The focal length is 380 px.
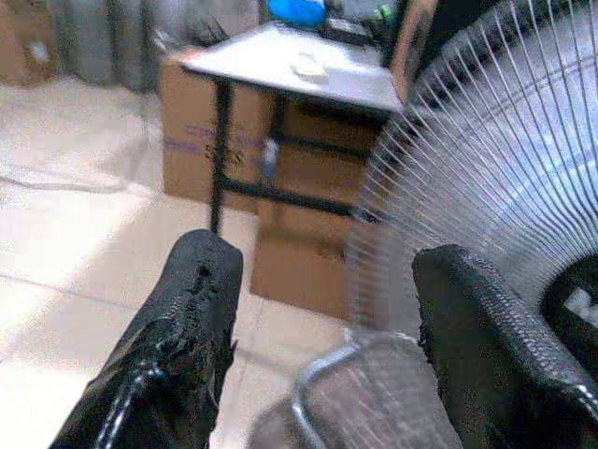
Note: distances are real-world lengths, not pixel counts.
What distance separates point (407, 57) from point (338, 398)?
0.574 metres

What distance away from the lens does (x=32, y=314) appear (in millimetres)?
937

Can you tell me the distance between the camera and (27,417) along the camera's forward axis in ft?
2.496

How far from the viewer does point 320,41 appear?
40.70 inches

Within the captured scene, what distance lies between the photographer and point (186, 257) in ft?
0.266

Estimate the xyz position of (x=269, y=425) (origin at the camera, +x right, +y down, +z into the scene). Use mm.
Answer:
(-36, 235, 434)

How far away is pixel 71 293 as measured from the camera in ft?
3.304

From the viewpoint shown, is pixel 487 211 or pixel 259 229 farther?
pixel 259 229

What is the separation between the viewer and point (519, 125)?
22.5cm

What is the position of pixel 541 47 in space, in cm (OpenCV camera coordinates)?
(13.4, -9.6, 21.2)

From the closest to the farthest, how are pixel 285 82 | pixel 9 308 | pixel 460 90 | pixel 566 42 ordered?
pixel 566 42
pixel 460 90
pixel 285 82
pixel 9 308

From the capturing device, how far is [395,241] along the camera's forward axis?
1.008 ft

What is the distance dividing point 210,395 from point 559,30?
24.9 centimetres

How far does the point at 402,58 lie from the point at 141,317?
0.774m

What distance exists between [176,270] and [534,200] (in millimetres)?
225

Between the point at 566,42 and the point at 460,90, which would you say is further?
the point at 460,90

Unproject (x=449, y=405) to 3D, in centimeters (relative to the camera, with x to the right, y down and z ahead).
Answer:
(3.2, 4.0, 8.2)

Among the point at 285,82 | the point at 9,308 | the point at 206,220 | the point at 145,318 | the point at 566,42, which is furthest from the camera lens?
the point at 206,220

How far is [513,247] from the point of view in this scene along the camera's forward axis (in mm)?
242

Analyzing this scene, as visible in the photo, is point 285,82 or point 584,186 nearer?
point 584,186

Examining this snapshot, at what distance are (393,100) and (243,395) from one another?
704 millimetres

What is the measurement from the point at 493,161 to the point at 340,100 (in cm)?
38.6

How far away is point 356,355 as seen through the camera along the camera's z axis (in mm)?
516
